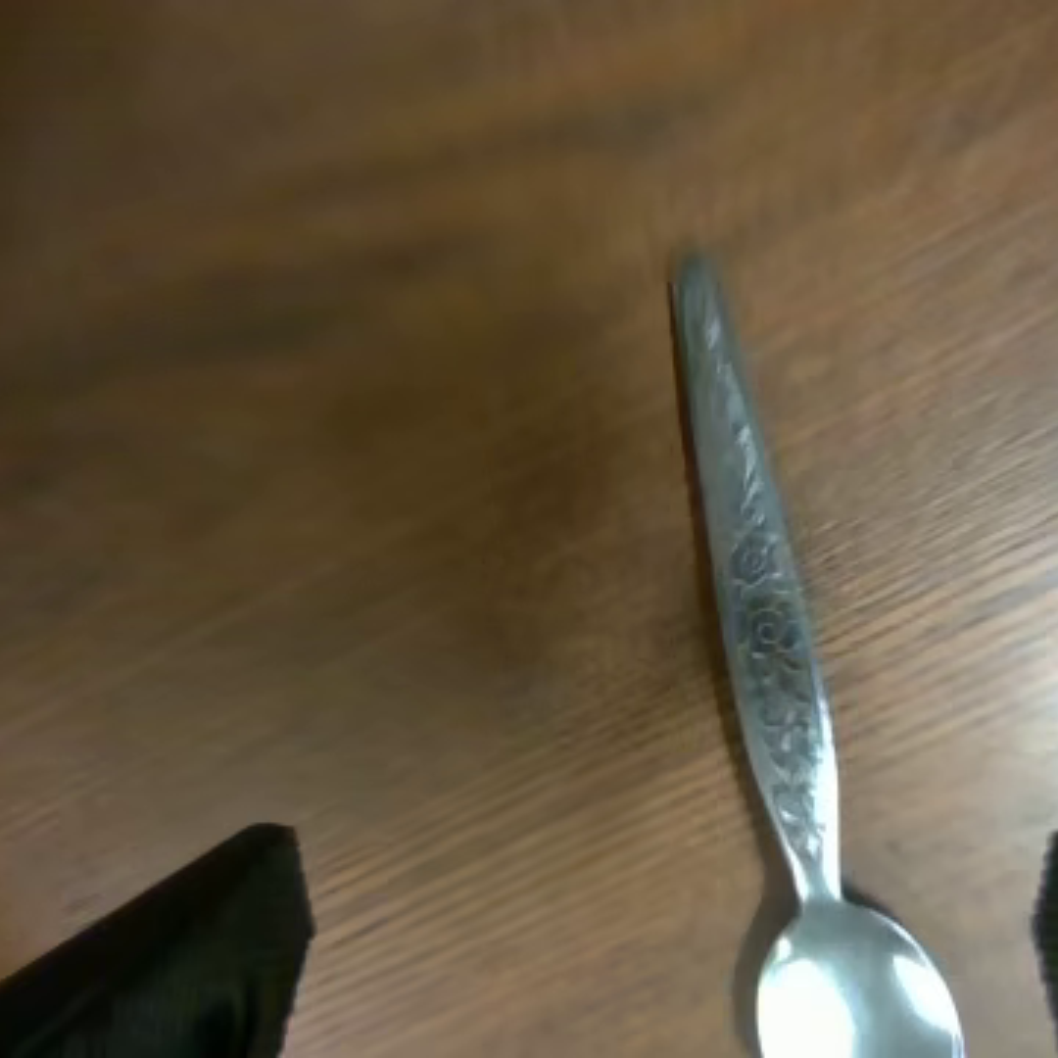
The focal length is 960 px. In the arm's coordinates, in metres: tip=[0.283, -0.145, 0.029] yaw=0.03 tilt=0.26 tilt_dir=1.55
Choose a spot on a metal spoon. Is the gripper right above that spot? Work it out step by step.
Metal spoon: pixel (856, 994)
Where the gripper would land: (657, 733)
Gap right in the picture ≈ 0.030 m
Gap up in the picture ≈ -0.039 m
Picture right, in the arm's axes = (cos(yaw), sin(yaw)) = (cos(0.03), sin(0.03)) = (1.000, 0.030)
Picture up, in the arm's axes = (-sin(yaw), cos(yaw)) = (-0.030, 1.000)
Move = gap right × picture right + gap up × picture up = 0.030 × (1.000, 0.030) + (-0.039) × (-0.030, 1.000) = (0.031, -0.038) m
Goal = tip + move = (0.283, -0.145) + (0.031, -0.038) = (0.314, -0.183) m
Distance to move = √(0.031² + (-0.038)²) = 0.049 m
Lined up (within 0.02 m)? 0.049 ≥ 0.02, so no
